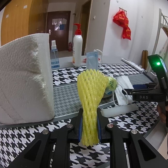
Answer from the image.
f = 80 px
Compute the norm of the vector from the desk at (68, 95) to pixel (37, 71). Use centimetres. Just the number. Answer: 13.6
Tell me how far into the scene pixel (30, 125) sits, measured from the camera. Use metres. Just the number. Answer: 0.132
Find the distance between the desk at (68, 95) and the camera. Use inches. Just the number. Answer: 8.5
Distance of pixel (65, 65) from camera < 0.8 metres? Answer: yep
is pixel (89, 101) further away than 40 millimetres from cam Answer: yep
